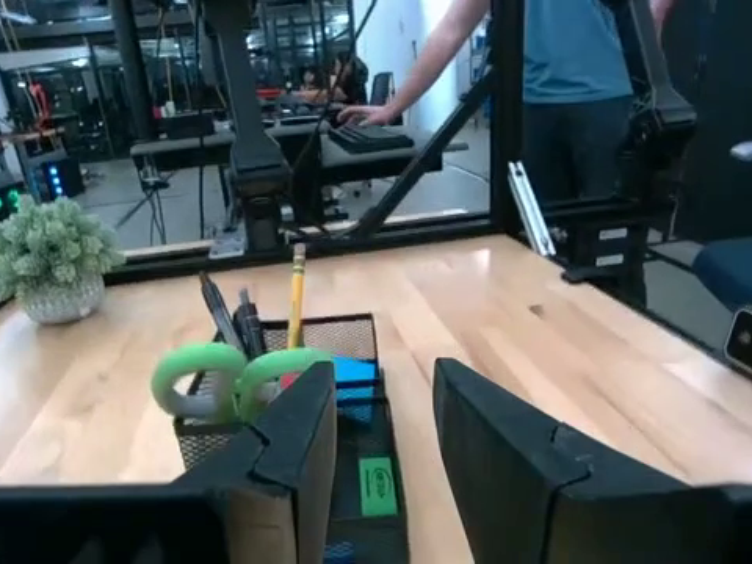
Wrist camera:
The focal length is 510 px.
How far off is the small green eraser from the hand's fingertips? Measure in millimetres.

221 millimetres.

